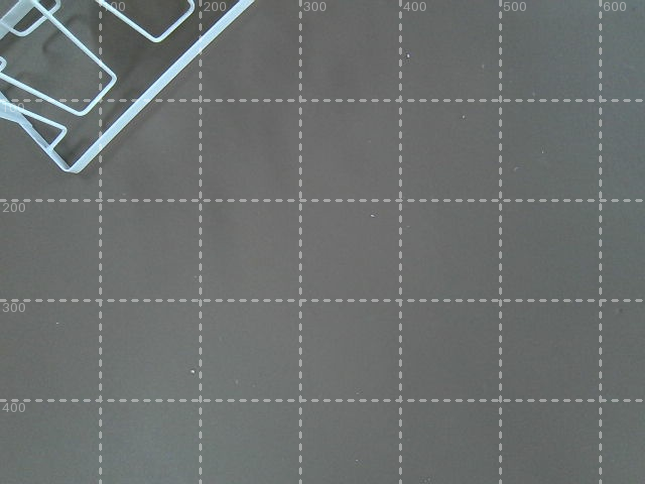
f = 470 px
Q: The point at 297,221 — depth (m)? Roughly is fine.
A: Roughly 0.38 m.
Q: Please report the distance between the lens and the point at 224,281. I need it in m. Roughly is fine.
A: Roughly 0.39 m.
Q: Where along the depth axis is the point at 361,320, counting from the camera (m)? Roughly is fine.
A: Roughly 0.39 m.
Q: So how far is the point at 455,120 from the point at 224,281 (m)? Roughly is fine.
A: Roughly 0.23 m.
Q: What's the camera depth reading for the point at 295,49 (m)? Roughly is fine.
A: Roughly 0.38 m.
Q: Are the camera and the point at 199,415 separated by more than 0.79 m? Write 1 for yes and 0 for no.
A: 0
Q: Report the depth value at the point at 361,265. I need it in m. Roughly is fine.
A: Roughly 0.38 m.
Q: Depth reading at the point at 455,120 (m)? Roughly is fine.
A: Roughly 0.38 m.
